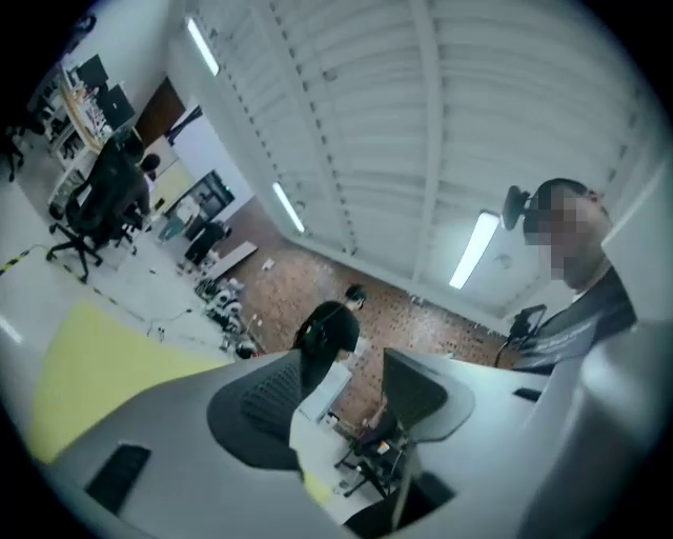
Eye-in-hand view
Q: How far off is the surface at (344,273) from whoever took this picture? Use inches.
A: around 133.6 in
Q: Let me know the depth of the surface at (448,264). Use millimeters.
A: around 2172 mm
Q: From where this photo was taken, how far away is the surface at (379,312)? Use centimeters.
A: around 267.7 cm
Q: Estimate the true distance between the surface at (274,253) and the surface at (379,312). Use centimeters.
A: around 329.8 cm
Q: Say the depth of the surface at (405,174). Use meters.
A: around 1.604 m
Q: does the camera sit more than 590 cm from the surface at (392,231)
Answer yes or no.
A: no
